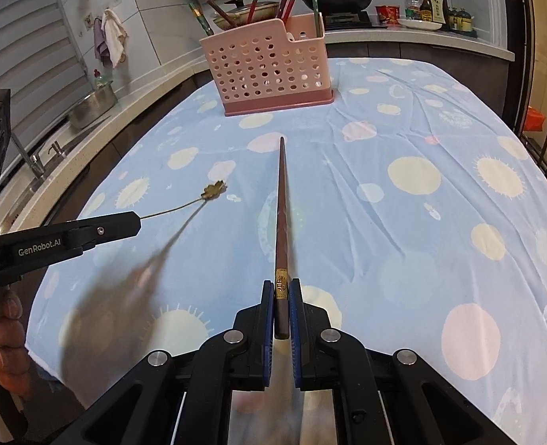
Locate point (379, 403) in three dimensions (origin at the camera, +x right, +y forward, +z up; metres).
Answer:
(0.027, 0.046, -0.047)

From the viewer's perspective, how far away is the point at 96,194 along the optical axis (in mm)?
350

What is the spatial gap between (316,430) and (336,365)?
0.069 metres

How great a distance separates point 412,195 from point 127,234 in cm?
22.8

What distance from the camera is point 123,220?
15.6 centimetres

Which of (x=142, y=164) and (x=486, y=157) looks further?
(x=142, y=164)

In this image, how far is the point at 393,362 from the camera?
0.208ft

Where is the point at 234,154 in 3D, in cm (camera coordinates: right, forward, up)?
(-4.8, 29.0, 8.3)

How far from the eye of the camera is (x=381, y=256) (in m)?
0.154

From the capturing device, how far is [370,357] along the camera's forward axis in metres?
0.068

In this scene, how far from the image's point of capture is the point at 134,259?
0.213 meters

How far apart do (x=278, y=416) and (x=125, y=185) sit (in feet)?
1.183

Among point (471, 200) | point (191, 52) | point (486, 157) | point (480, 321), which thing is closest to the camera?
point (480, 321)

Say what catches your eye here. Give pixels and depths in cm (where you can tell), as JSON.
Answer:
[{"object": "dark brown chopstick", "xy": [282, 215]}, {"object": "pink holder", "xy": [267, 66], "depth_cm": 30.9}, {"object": "blue spotted tablecloth", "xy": [420, 239], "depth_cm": 15.4}]

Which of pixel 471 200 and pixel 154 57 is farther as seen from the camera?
pixel 154 57

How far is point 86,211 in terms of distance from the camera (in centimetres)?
32.3

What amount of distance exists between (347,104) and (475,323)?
1.049 feet

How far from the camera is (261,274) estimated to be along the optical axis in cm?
16.9
